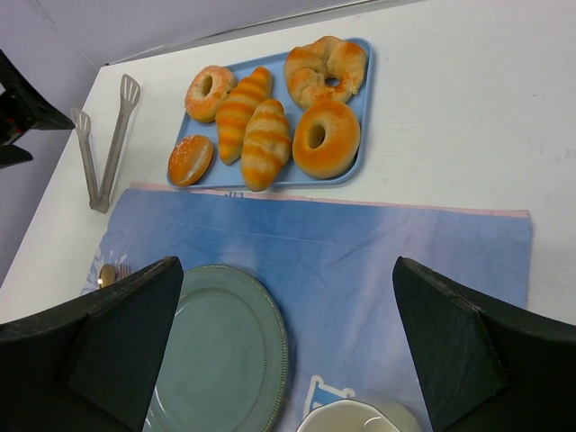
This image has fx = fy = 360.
the surface at [166, 58]/the surface at [515, 102] closer to camera: the surface at [515, 102]
the surface at [58, 181]/the surface at [306, 251] farther from lens: the surface at [58, 181]
viewer distance to the surface at [315, 254]: 39.9 cm
measured depth of the surface at [38, 103]: 44.1 cm
the surface at [169, 387] depth estimate: 41.4 cm
Distance (the surface at [166, 58], the surface at [169, 387]): 58.9 cm
